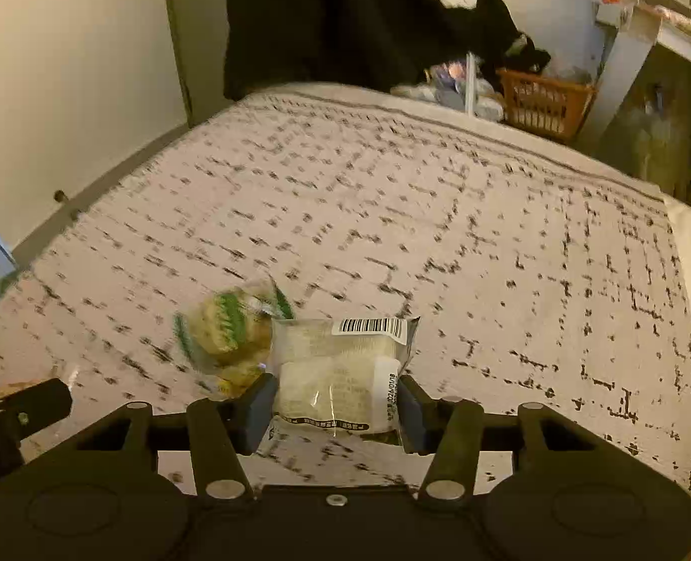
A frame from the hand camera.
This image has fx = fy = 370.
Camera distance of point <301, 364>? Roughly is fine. 14 centimetres
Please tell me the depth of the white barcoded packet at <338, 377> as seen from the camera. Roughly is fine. 13 centimetres
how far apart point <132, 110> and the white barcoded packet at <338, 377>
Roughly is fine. 144 centimetres
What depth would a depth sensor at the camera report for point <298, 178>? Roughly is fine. 35 centimetres
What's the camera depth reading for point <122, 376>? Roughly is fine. 22 centimetres
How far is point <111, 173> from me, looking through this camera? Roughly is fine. 115 centimetres
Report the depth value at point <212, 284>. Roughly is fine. 27 centimetres
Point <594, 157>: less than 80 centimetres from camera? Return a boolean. true
